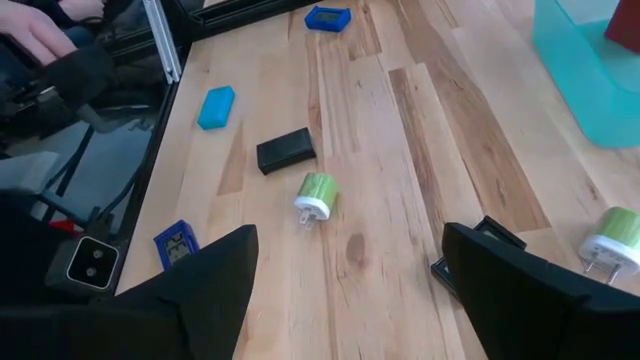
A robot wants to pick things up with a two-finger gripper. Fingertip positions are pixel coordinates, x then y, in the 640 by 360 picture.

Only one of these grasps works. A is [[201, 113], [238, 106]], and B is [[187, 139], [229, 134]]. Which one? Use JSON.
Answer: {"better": "A", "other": "misses"}

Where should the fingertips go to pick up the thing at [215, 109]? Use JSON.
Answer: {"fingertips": [[193, 116], [246, 103]]}

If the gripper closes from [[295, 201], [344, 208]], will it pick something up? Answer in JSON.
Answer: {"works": true}

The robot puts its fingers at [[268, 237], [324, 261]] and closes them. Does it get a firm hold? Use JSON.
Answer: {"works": false, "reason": "misses"}

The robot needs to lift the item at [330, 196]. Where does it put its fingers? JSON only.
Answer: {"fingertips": [[293, 196], [347, 216]]}

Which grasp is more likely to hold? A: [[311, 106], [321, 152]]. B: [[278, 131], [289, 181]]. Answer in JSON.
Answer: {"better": "B", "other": "slips"}

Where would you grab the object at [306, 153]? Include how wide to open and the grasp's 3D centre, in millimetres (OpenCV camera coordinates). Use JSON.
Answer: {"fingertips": [[254, 174], [318, 133]], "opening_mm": 85, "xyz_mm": [-44, -30, 362]}

